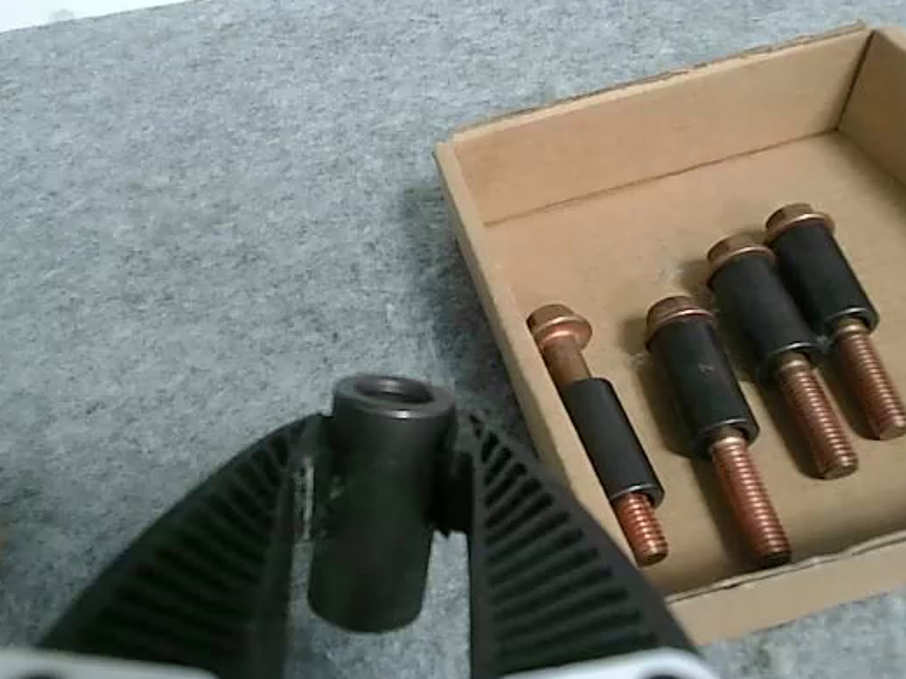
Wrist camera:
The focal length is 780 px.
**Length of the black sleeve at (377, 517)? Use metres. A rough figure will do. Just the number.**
0.04

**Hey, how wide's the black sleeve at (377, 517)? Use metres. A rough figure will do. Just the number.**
0.02

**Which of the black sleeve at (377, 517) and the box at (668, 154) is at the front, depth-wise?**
black sleeve

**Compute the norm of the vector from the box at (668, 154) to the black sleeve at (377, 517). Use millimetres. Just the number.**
191

